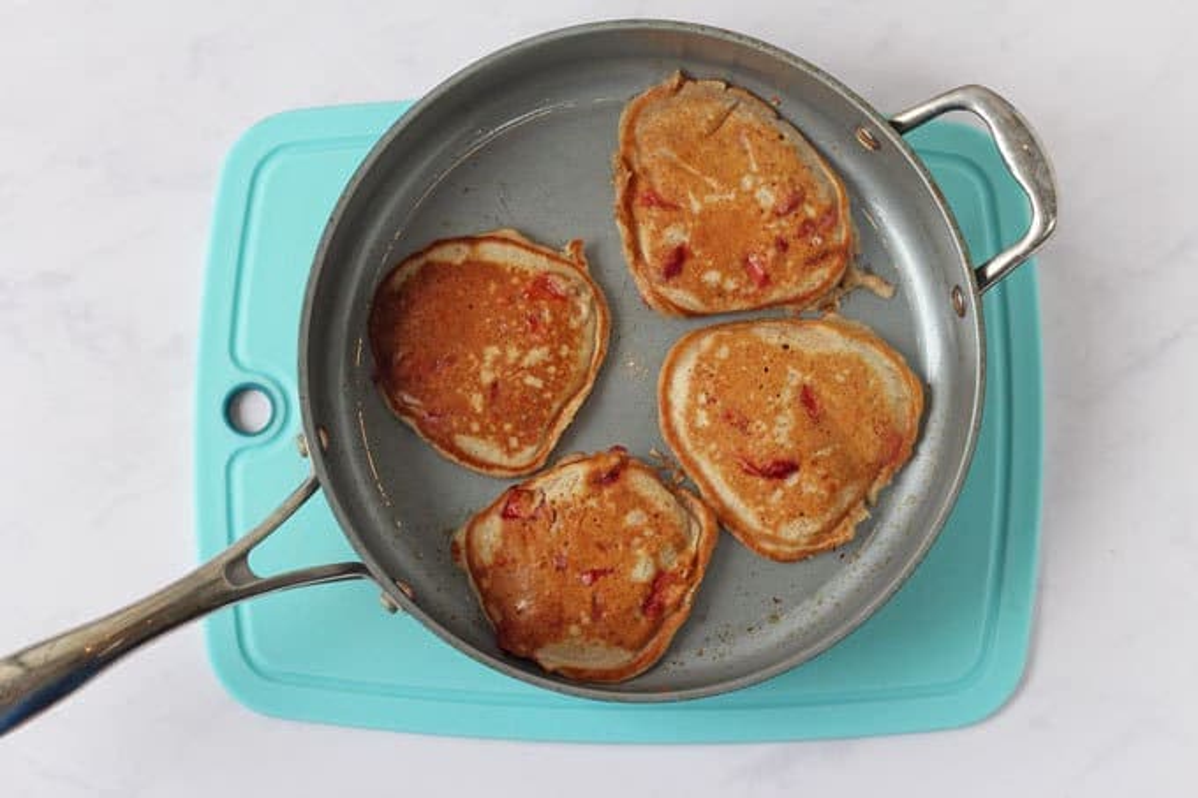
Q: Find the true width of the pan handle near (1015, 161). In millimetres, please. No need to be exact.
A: Just about 78 mm.
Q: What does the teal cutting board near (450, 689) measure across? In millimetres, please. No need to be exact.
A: 345 mm wide.
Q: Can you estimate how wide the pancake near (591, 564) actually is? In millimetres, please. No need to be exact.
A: 117 mm, roughly.
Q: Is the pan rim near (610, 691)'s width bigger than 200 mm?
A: Yes.
